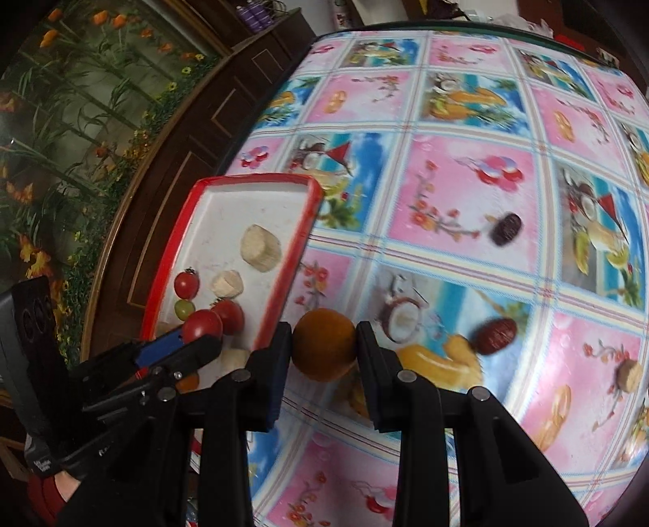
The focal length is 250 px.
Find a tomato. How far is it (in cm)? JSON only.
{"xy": [228, 310], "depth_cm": 21.2}
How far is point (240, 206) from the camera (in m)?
0.28
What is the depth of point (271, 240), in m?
0.22
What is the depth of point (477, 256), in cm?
15.8
